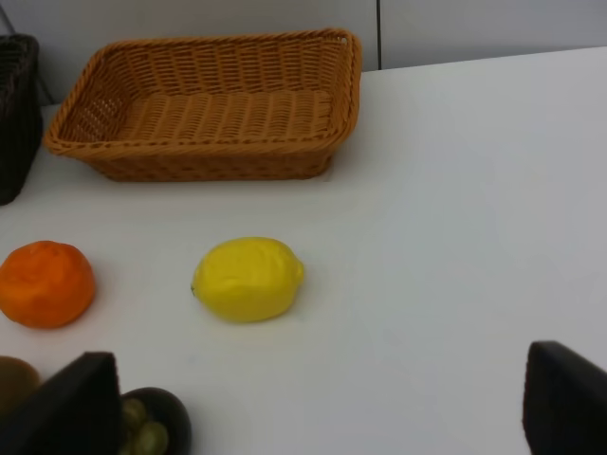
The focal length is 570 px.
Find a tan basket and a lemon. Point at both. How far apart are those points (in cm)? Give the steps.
Tan basket: pixel (199, 152), depth ~ 49.9 cm
Lemon: pixel (249, 279), depth ~ 42.1 cm
Difference in the image plane ~ 11.6 cm
Depth difference = 49.9 - 42.1 = 7.8 cm
Total distance = sqrt(difference in the image plane**2 + depth difference**2) = sqrt(11.6**2 + 7.8**2) = 14.0 cm
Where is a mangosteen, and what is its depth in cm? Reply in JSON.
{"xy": [152, 422], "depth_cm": 35.2}
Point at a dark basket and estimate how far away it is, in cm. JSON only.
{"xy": [16, 104], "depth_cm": 57.2}
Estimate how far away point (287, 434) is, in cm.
38.7
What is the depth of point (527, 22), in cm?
67.1
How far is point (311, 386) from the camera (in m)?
0.41
